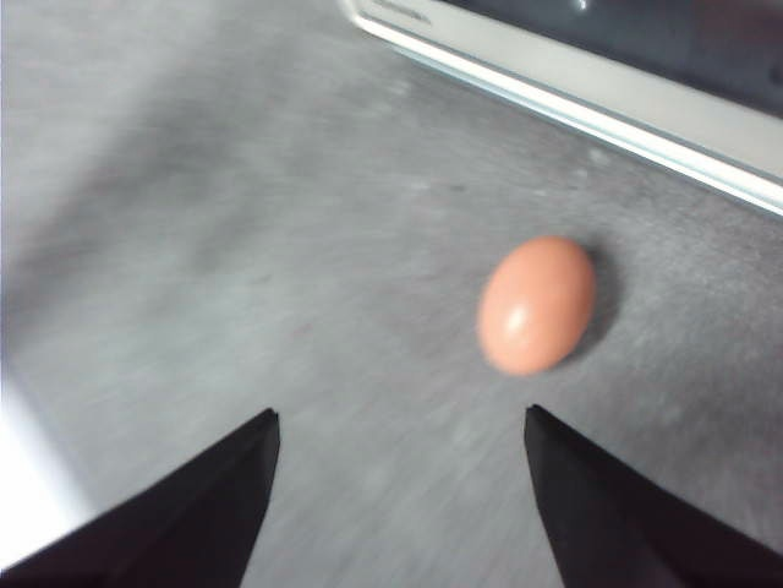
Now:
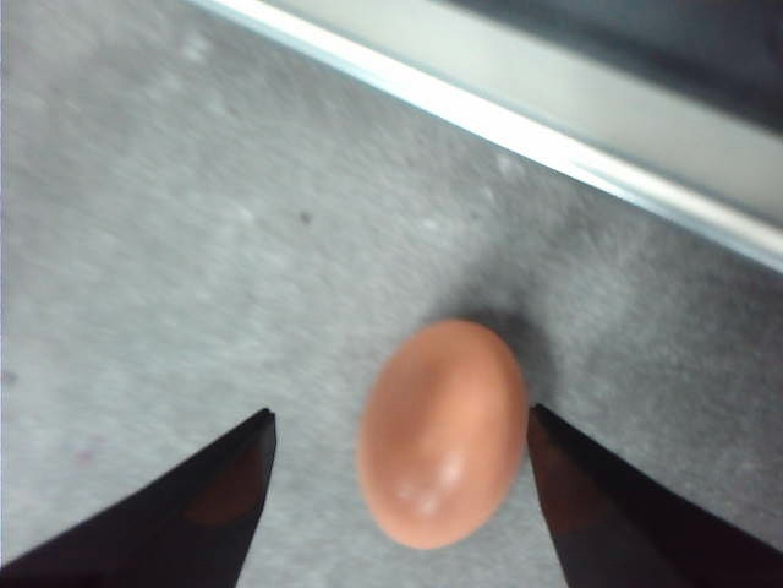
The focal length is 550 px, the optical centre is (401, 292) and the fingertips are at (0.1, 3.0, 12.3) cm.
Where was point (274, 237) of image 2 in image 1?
[438, 200]
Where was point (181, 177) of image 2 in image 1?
[384, 163]
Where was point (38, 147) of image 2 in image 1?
[298, 145]
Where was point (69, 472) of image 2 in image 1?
[292, 337]
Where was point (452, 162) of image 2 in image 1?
[560, 154]
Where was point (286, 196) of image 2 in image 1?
[449, 176]
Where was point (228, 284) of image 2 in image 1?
[405, 228]
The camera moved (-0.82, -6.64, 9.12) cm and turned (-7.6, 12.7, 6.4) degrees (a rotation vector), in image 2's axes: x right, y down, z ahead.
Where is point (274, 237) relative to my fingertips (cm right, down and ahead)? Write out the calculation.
In image 1: (438, 200)
Lens distortion: small
Corrected for the turn = (438, 200) rotated by (7.6, -12.7, -6.4) degrees = (299, 124)
Shift in y = 124 - 237 = -113 px
Pixels from centre = 124 - 292 = -168 px
Depth = (focal length × move down - pixels from centre × move ahead) / shift = (550 × (-6.64) - (-168) × 9.12) / (-113) = (-3652 - (-1532.16)) / (-113) = -2119.84 / (-113) = 18.8 cm
Right of the camera = (x - centre x) × depth / focal length = (274 - 401) × 18.8 / 550 = -4.3 cm
Down from the camera = (y - centre y) × depth / focal length = (237 - 292) × 18.8 / 550 = -1.9 cm
Offset = (right, down, depth) - fingertips = (-4.3, -1.9, 18.8) - (0.1, 3.0, 12.3) = (-4.4, -4.9, 6.5) cm
Would closing now pinch that exact spot? no
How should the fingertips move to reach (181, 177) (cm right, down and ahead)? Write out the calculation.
In image 1: (384, 163)
Lens distortion: small
Corrected for the turn = (384, 163) rotated by (7.6, -12.7, -6.4) degrees = (236, 87)
Shift in y = 87 - 177 = -90 px
Pixels from centre = 87 - 292 = -205 px
Depth = (focal length × move down - pixels from centre × move ahead) / shift = (550 × (-6.64) - (-205) × 9.12) / (-90) = (-3652 - (-1869.6)) / (-90) = -1782.4 / (-90) = 19.8 cm
Right of the camera = (x - centre x) × depth / focal length = (181 - 401) × 19.8 / 550 = -7.9 cm
Down from the camera = (y - centre y) × depth / focal length = (177 - 292) × 19.8 / 550 = -4.1 cm
Offset = (right, down, depth) - fingertips = (-7.9, -4.1, 19.8) - (0.1, 3.0, 12.3) = (-8.0, -7.1, 7.5) cm
Would closing now pinch that exact spot? no
